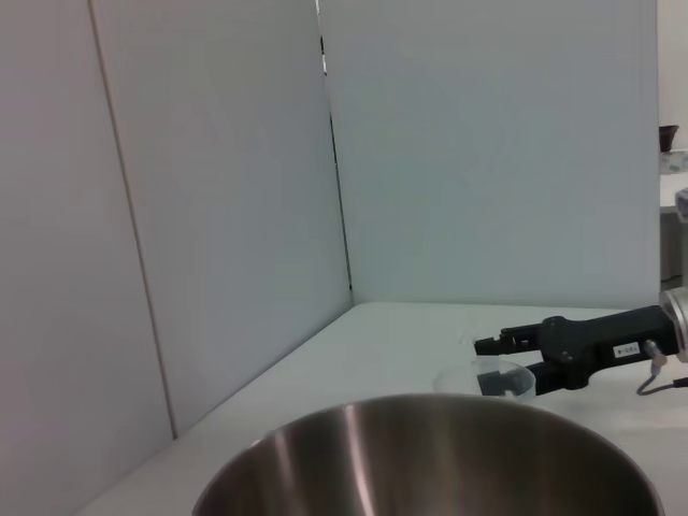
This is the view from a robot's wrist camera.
point (561, 345) depth: 19.3 inches
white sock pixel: no white sock in view
pixel of the bowl: (430, 462)
